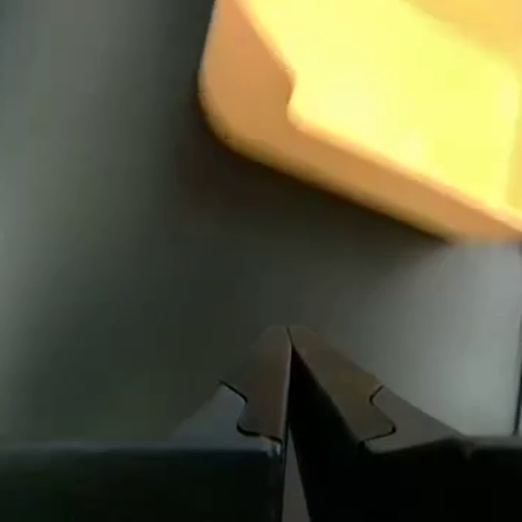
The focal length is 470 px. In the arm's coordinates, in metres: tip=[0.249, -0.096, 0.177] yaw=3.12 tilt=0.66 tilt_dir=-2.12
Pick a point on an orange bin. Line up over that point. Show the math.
Orange bin: at (428, 103)
Where the gripper would land: (152, 358)
Offset right in the picture ≈ 0.194 m
Offset up in the picture ≈ 0.185 m
Picture right, in the arm's axes = (cos(yaw), sin(yaw)) = (cos(3.12), sin(3.12)) = (-1.000, 0.022)
Picture up, in the arm's axes = (-sin(yaw), cos(yaw)) = (-0.022, -1.000)
Move = offset right * picture right + offset up * picture up = 0.194 * (-1.000, 0.022) + 0.185 * (-0.022, -1.000) = (-0.198, -0.181) m
Target = tip + move = (0.249, -0.096) + (-0.198, -0.181) = (0.051, -0.277) m
Distance to move = sqrt((-0.198)^2 + (-0.181)^2) = 0.268 m
Lined up to begin with (within 0.02 m)? 0.268 >= 0.02, so no
